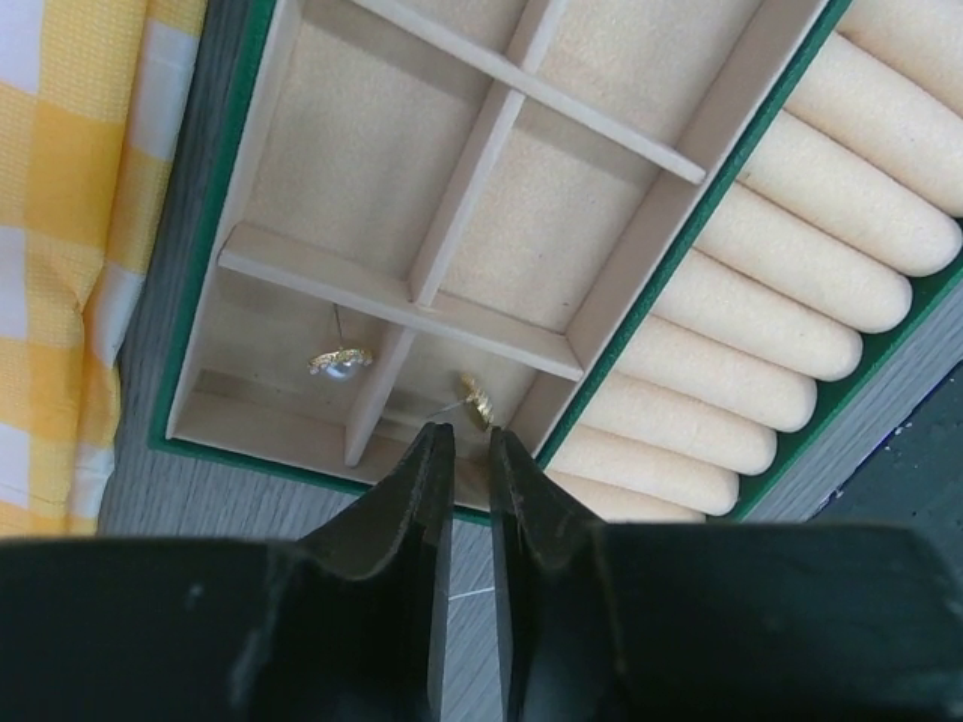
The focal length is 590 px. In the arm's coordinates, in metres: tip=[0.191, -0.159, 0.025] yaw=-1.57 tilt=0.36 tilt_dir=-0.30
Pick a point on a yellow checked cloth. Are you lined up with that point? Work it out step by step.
Yellow checked cloth: at (95, 71)
Spot straight below the gripper: (466, 415)
Gap right in the image: about -0.062 m
Gap up in the image: about 0.084 m
Image right, in the arm's axes = (cos(yaw), sin(yaw)) = (cos(-1.57), sin(-1.57)) = (0.001, -1.000)
Image up, in the arm's axes = (-sin(yaw), cos(yaw)) = (1.000, 0.001)
Move = gap right * image right + gap up * image up = -0.062 * (0.001, -1.000) + 0.084 * (1.000, 0.001) = (0.084, 0.062) m
Goal = tip + move = (0.191, -0.159) + (0.084, 0.062) = (0.275, -0.097) m
Length of the move = sqrt(0.084^2 + 0.062^2) = 0.104 m
Lined up (within 0.02 m)? 0.104 >= 0.02, so no
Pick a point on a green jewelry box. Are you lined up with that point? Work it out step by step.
Green jewelry box: at (443, 304)
Spot straight below the gripper: (466, 415)
Gap right in the image: about -0.006 m
Gap up in the image: about 0.036 m
Image right, in the arm's axes = (cos(yaw), sin(yaw)) = (cos(-1.57), sin(-1.57)) = (0.001, -1.000)
Image up, in the arm's axes = (-sin(yaw), cos(yaw)) = (1.000, 0.001)
Move = gap right * image right + gap up * image up = -0.006 * (0.001, -1.000) + 0.036 * (1.000, 0.001) = (0.036, 0.006) m
Goal = tip + move = (0.191, -0.159) + (0.036, 0.006) = (0.227, -0.153) m
Length of the move = sqrt(0.036^2 + 0.006^2) = 0.036 m
Lined up (within 0.02 m)? 0.036 >= 0.02, so no
